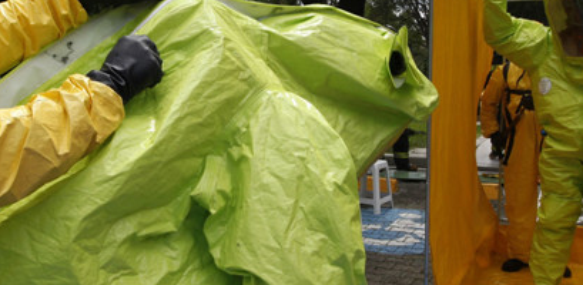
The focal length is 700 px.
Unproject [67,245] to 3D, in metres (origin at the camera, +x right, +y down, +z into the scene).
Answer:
(-0.41, 0.19, 1.24)

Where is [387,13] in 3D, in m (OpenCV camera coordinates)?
(2.15, -2.92, 16.51)

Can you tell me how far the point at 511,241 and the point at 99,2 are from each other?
4096mm

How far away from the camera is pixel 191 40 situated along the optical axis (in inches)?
57.6

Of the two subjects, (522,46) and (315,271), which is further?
(522,46)

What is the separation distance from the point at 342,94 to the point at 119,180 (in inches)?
25.8

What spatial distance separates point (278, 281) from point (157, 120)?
15.4 inches

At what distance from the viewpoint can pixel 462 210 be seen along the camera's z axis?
174 inches

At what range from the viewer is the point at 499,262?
5.30 meters

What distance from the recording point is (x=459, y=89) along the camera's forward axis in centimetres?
406

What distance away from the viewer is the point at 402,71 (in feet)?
5.67

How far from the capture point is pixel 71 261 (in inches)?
48.7

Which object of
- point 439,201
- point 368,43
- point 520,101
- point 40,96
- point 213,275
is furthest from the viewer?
point 520,101

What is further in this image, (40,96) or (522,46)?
(522,46)

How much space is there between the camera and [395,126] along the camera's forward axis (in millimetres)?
1795

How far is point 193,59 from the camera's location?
1434 millimetres

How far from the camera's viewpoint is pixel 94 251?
1.27m

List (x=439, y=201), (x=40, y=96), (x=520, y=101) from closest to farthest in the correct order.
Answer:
(x=40, y=96) → (x=439, y=201) → (x=520, y=101)

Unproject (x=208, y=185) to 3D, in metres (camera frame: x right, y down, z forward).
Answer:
(-0.17, 0.09, 1.40)

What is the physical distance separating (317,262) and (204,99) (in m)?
0.39

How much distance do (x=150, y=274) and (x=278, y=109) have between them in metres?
0.41

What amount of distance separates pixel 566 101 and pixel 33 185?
3267mm
